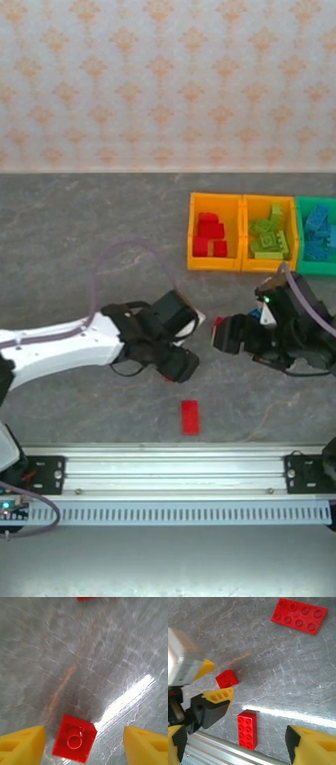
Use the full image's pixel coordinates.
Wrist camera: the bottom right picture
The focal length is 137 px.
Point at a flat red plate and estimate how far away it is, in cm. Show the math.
Position in the image: (299, 615)
Edge pixels: (275, 607), (322, 622)
Size in pixels = √((322 - 275)² + (622 - 607)²) = 49 px
Actual size ≈ 6.4 cm
Depth = focal length × actual size / size in pixels = 137 × 6.4 / 49 = 17.9 cm
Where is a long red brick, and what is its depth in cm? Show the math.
Position in the image: (247, 730)
Edge pixels: (246, 711), (248, 748)
Size in pixels = √((248 - 246)² + (748 - 711)²) = 37 px
Actual size ≈ 6.8 cm
Depth = focal length × actual size / size in pixels = 137 × 6.8 / 37 = 25.2 cm
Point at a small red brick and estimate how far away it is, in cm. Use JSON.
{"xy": [226, 679], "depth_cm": 25.8}
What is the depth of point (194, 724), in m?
0.178
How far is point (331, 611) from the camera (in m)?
0.175
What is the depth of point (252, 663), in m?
0.247
